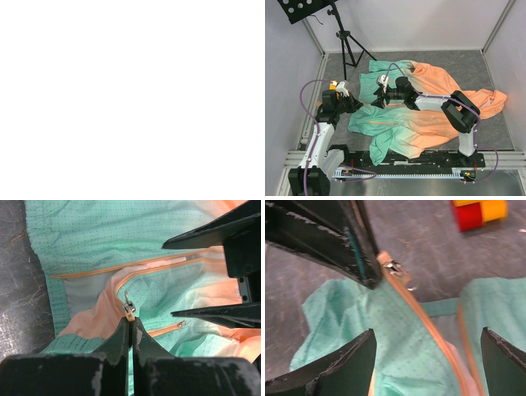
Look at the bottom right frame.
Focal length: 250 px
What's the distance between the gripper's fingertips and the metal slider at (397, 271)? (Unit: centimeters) 5.0 cm
